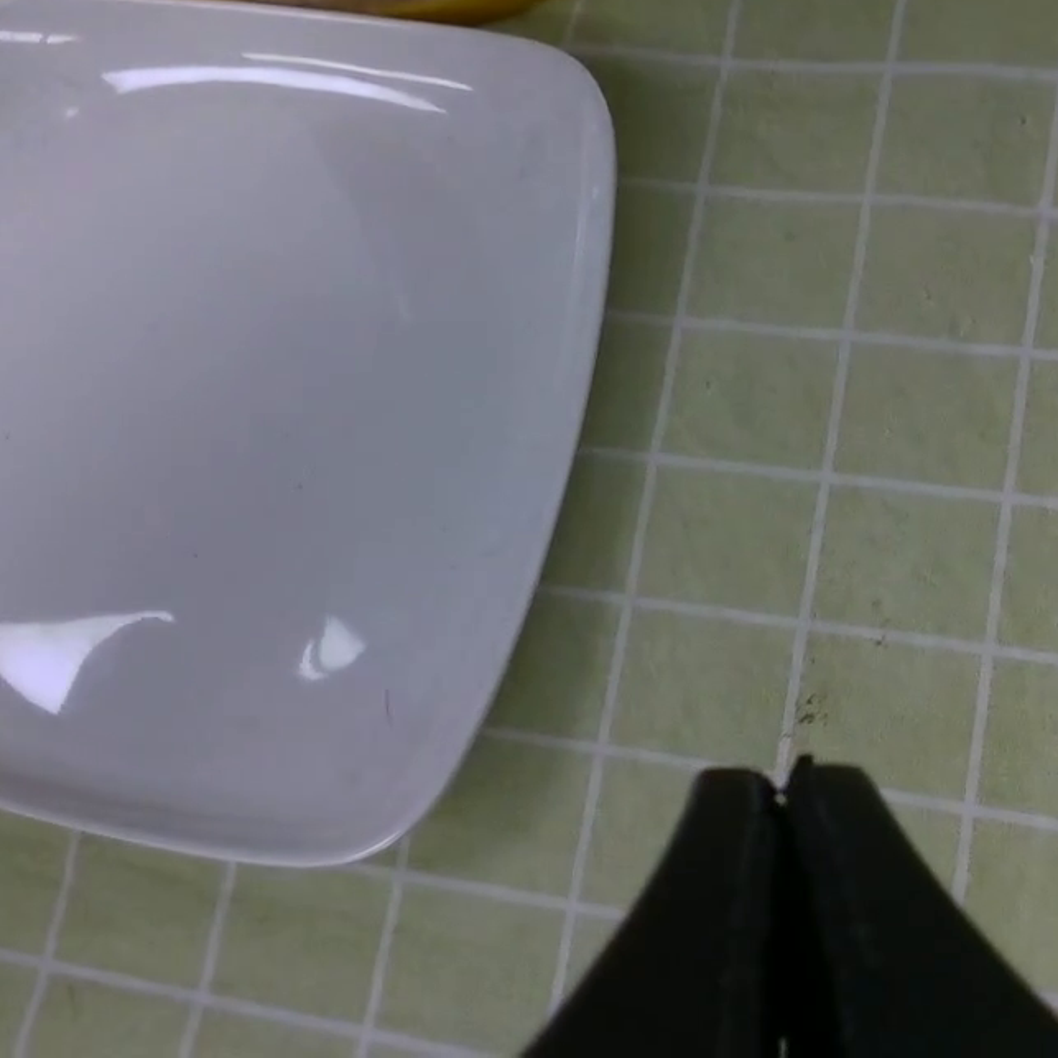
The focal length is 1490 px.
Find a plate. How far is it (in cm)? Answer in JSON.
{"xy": [173, 402], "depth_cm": 42.9}
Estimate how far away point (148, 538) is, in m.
0.420
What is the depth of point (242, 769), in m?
0.396
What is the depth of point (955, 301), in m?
0.390
